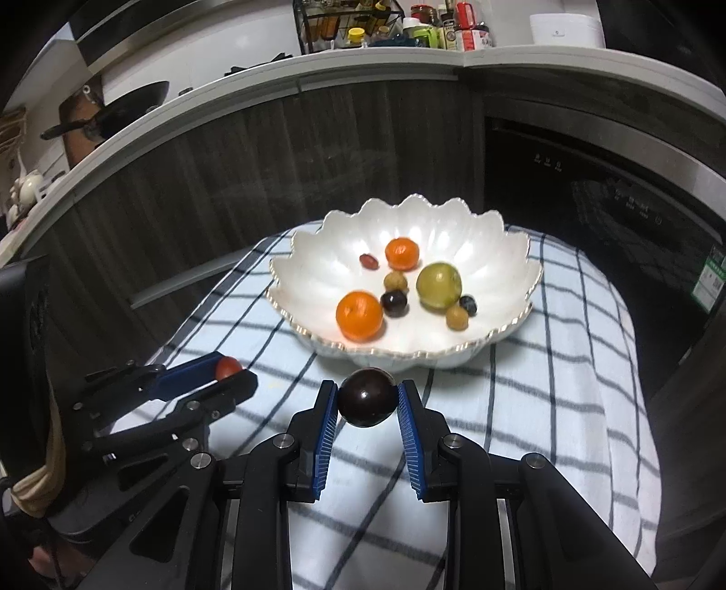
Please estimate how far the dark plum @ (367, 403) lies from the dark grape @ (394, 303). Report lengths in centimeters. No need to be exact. Roughly 18 cm.
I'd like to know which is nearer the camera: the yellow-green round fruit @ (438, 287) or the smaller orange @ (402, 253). The yellow-green round fruit is nearer the lens.
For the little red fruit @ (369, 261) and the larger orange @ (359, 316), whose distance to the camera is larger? The little red fruit is the more distant one.
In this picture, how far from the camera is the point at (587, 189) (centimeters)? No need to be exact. It's roughly 33 cm from the lens.
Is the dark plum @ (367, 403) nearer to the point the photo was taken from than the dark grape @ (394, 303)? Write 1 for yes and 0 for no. 1
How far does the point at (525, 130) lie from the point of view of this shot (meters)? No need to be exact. 0.40 m from the camera.
